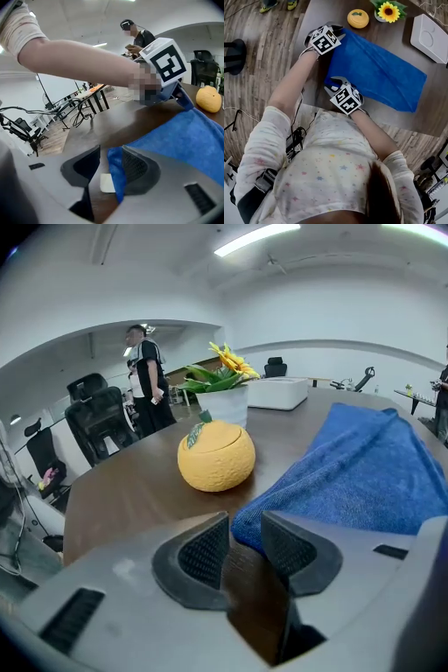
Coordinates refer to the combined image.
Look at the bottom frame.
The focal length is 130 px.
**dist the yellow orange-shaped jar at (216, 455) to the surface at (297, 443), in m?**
0.163 m or so.

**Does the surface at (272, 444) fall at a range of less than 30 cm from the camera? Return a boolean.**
true

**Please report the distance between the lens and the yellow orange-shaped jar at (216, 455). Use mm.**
The camera is 127 mm from the yellow orange-shaped jar at (216, 455).

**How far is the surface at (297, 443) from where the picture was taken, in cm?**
Around 21.2 cm.

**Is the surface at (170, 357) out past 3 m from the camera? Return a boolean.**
true

